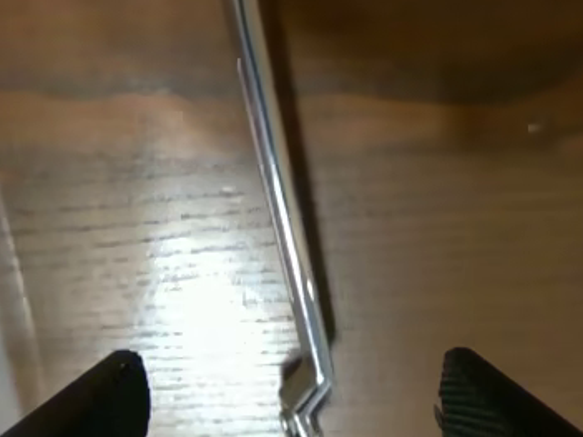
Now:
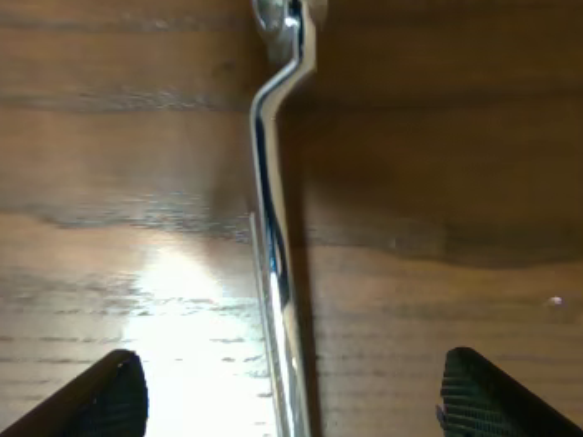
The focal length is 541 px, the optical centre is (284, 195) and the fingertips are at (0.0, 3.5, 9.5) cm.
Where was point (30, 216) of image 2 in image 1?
[33, 92]
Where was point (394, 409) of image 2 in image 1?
[388, 246]
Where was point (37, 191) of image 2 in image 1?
[36, 67]
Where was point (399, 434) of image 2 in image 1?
[395, 269]
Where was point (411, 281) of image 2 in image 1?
[393, 122]
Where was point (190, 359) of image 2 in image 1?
[197, 215]
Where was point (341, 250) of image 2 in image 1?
[326, 98]
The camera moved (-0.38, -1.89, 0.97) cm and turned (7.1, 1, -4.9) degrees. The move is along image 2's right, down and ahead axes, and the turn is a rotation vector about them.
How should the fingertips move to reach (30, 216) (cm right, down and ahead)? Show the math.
Same point in image 1: (33, 92)
Lens distortion: small
With the camera's turn undone = (33, 92) rotated by (-7.1, -1, 4.9) degrees = (33, 138)
Shift in y = 138 - 216 = -78 px
Pixels from centre = 138 - 195 = -57 px
Depth = (focal length · move down - pixels from centre · move ahead) / shift = (541 · (-1.89) - (-57) · 0.97) / (-78) = (-1022.49 - (-55.29)) / (-78) = -967.2 / (-78) = 12.4 cm
Right of the camera = (x - centre x) · depth / focal length = (30 - 284) · 12.4 / 541 = -5.8 cm
Down from the camera = (y - centre y) · depth / focal length = (216 - 195) · 12.4 / 541 = 0.5 cm
Offset = (right, down, depth) - fingertips = (-5.8, 0.5, 12.4) - (0.0, 3.5, 9.5) = (-5.8, -3.0, 2.9) cm
Between the fingers? no
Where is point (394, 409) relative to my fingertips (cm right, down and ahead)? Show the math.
Same point in image 1: (388, 246)
Lens distortion: small
With the camera's turn undone = (388, 246) rotated by (-7.1, -1, 4.9) degrees = (373, 323)
Shift in y = 323 - 409 = -86 px
Pixels from centre = 323 - 195 = 128 px
Depth = (focal length · move down - pixels from centre · move ahead) / shift = (541 · (-1.89) - 128 · 0.97) / (-86) = (-1022.49 - 124.16) / (-86) = -1146.65 / (-86) = 13.3 cm
Right of the camera = (x - centre x) · depth / focal length = (394 - 284) · 13.3 / 541 = 2.7 cm
Down from the camera = (y - centre y) · depth / focal length = (409 - 195) · 13.3 / 541 = 5.3 cm
Offset = (right, down, depth) - fingertips = (2.7, 5.3, 13.3) - (0.0, 3.5, 9.5) = (2.7, 1.8, 3.8) cm
Between the fingers? no
